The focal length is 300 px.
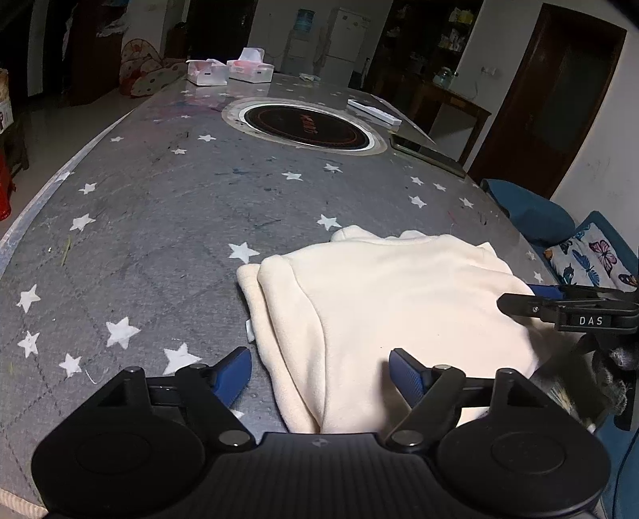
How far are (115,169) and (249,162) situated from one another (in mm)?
166

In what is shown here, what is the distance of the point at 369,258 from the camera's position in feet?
0.697

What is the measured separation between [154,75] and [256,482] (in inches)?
140.65

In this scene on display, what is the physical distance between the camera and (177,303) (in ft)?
0.584

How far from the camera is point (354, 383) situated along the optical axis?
0.151m

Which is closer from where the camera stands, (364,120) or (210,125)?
(210,125)

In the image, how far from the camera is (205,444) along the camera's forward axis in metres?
0.059

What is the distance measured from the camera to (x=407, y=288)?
20.6 centimetres

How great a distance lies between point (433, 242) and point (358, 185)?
0.460ft

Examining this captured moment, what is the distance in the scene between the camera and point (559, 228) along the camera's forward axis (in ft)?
3.727

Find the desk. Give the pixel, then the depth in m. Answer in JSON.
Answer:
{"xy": [160, 224], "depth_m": 0.222}

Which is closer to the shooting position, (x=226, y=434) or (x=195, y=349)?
(x=226, y=434)

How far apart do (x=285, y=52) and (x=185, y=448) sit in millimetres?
5000

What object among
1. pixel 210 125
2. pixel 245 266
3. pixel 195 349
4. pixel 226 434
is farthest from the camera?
pixel 210 125

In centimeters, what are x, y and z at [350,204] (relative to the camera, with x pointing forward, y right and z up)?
(31.6, 3.2, 8.4)

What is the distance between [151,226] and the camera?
0.714ft

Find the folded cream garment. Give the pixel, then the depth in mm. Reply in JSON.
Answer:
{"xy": [380, 304], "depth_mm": 188}

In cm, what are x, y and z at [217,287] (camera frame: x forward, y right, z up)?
(19.5, -7.1, -0.5)

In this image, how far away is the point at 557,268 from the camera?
108.1 centimetres
